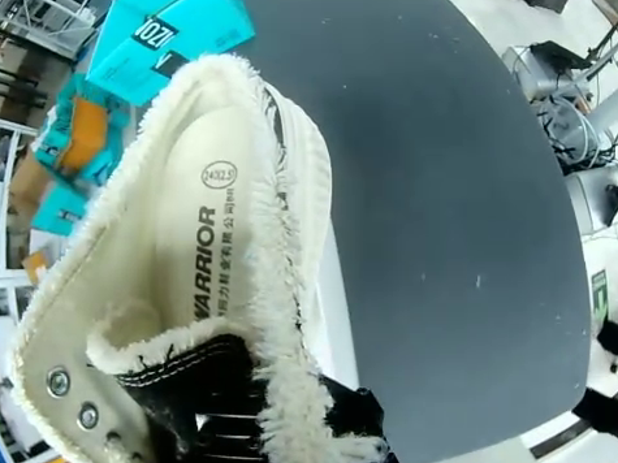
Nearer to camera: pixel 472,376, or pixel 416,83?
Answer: Pixel 472,376
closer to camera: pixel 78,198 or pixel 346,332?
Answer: Pixel 346,332
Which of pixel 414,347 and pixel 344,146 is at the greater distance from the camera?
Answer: Pixel 344,146
